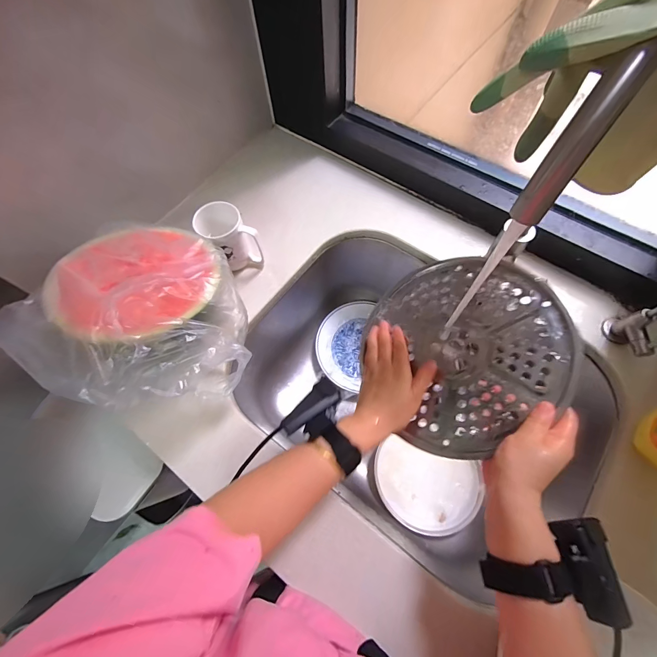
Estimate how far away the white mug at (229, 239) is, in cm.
54.8
